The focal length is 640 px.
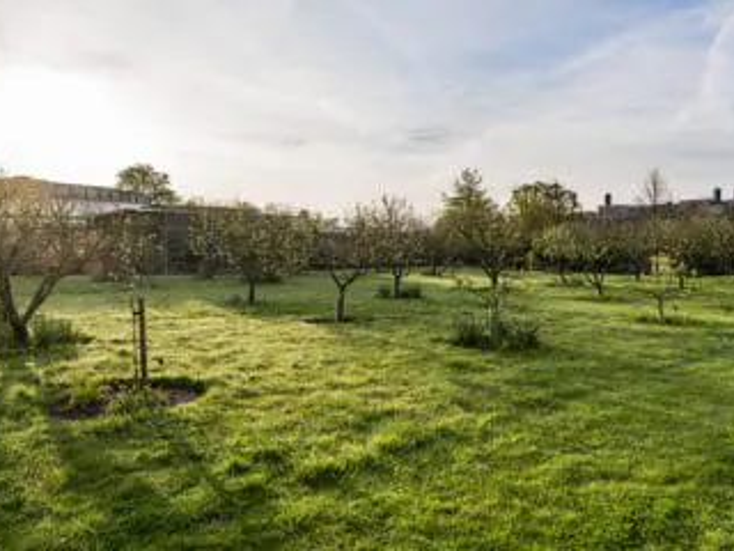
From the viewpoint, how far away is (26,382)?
9.21 m

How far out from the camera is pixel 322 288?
28.5 meters

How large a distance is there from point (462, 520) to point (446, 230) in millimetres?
31569

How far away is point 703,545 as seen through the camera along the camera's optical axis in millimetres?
4306

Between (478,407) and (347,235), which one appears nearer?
(478,407)

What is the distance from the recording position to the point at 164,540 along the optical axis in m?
4.44

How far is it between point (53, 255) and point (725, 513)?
1348 centimetres

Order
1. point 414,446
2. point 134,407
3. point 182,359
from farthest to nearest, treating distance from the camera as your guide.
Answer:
point 182,359 → point 134,407 → point 414,446

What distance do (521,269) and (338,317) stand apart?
89.5 ft

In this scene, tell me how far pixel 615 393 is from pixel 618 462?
2.75m

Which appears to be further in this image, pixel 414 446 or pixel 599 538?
pixel 414 446

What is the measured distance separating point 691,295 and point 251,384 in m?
21.2

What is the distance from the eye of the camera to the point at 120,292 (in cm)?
2510

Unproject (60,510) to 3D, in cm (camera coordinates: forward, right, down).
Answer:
(495, -232, 178)

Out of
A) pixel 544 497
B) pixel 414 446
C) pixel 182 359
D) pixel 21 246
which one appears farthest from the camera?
pixel 21 246

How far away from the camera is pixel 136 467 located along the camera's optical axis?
5821mm

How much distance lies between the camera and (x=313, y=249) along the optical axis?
2421 cm

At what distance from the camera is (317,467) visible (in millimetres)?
5742

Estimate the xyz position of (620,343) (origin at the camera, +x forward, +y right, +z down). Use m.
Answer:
(12.43, 4.96, 1.32)

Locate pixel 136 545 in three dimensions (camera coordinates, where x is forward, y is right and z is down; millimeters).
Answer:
(4387, -1550, 1818)

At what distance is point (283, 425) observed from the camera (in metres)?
7.02

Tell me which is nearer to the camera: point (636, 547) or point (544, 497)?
point (636, 547)

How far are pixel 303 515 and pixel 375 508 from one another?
1.79 feet
